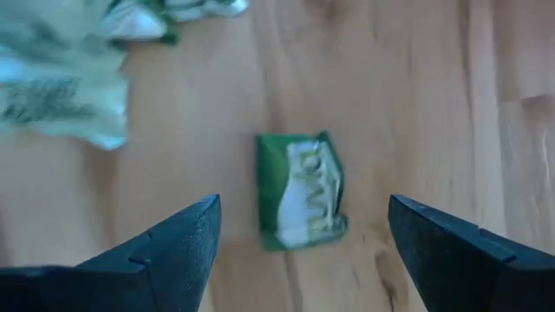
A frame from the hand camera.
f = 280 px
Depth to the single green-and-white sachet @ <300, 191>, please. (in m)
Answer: The single green-and-white sachet @ <300, 191> sits about 0.115 meters away.
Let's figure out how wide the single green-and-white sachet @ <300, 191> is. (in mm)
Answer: My estimate is 36 millimeters.
